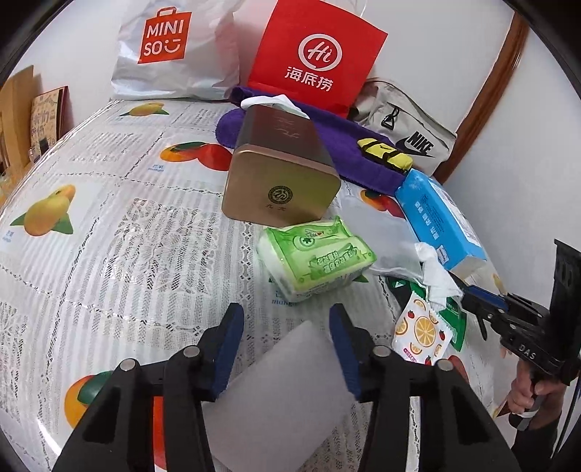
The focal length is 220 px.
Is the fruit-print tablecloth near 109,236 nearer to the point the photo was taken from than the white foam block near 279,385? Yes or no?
no
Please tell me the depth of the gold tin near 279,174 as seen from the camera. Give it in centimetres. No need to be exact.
14
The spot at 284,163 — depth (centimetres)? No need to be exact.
14
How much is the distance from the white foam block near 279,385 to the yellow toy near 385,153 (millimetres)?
376
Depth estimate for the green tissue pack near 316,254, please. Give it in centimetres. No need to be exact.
14
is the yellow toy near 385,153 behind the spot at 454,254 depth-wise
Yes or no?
yes
